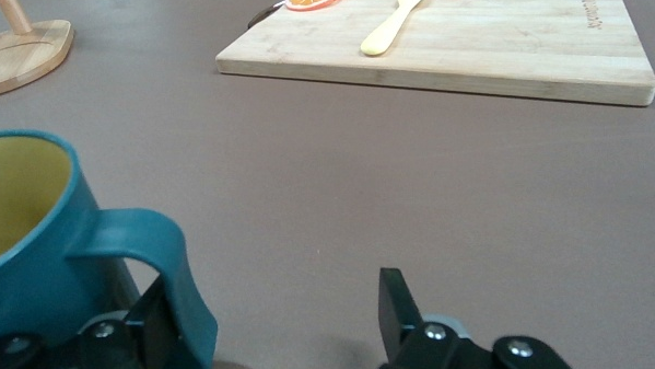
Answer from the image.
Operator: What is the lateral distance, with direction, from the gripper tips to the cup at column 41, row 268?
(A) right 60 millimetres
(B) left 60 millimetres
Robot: B
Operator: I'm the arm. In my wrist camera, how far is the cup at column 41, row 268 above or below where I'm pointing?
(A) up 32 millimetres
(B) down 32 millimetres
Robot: A
